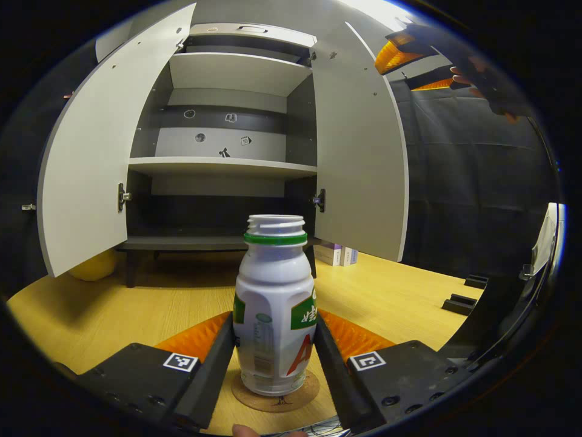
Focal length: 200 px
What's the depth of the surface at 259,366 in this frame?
The surface at 259,366 sits about 9.9 cm away.
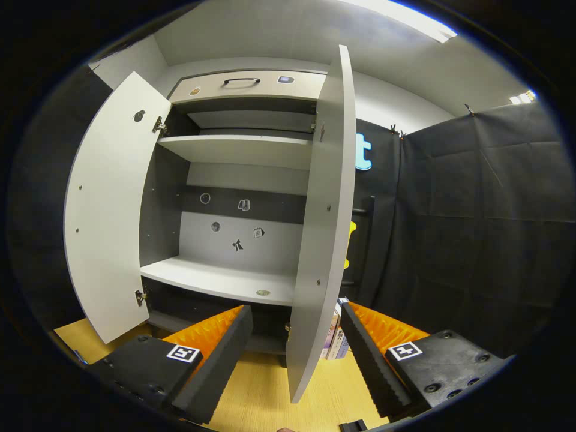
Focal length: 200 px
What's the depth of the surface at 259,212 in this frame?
The surface at 259,212 sits about 74.5 cm away.
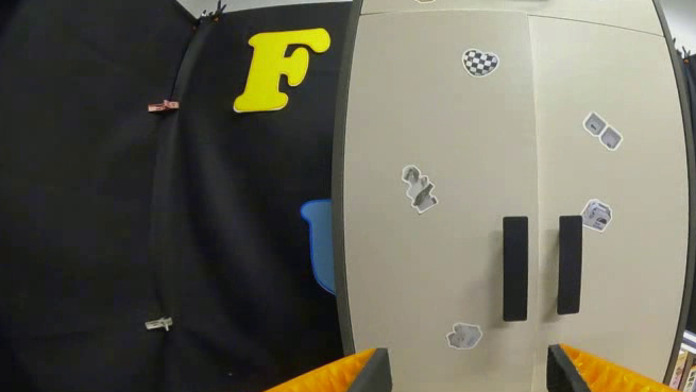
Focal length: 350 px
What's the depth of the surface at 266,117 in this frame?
The surface at 266,117 sits about 99.2 cm away.
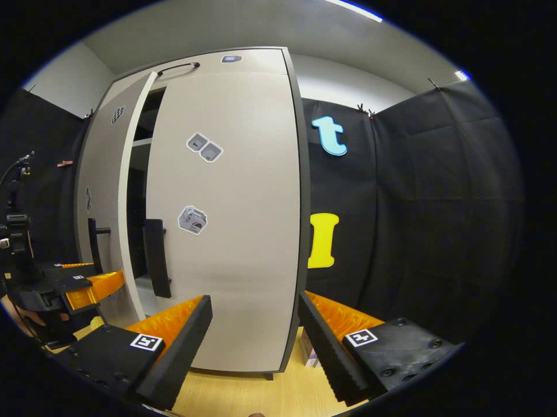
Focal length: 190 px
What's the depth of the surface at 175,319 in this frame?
The surface at 175,319 sits about 8.6 cm away.
